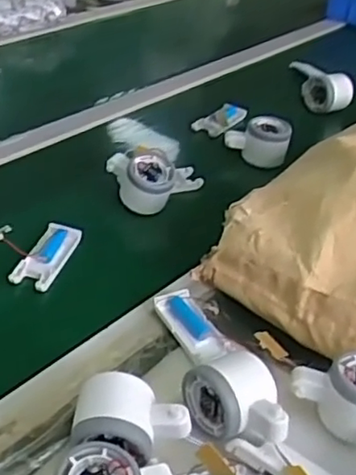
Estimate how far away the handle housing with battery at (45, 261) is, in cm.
67.6
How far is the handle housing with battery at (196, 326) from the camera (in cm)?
59.1
